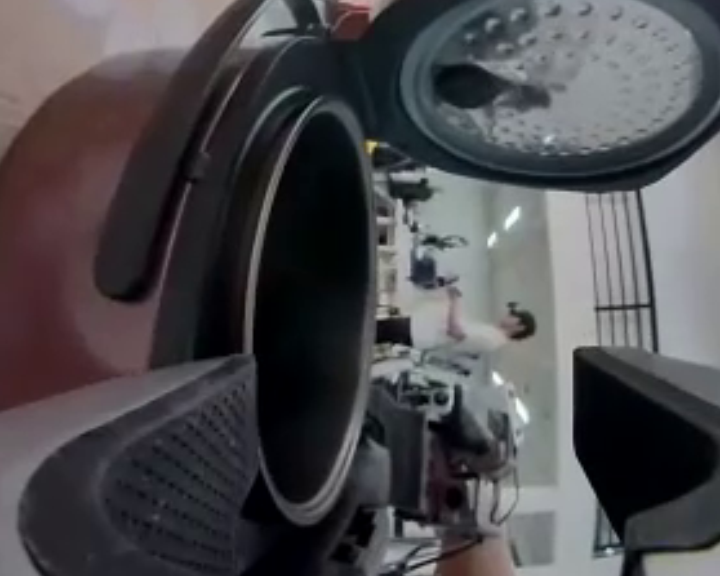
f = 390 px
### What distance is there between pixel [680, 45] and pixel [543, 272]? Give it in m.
4.940 m

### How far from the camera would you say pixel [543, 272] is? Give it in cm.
463.0 cm

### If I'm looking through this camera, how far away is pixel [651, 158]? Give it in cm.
26.1 cm

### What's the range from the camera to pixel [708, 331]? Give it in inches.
156.9 in

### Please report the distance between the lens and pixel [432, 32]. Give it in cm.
18.0 cm

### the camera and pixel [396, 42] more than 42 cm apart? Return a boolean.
false

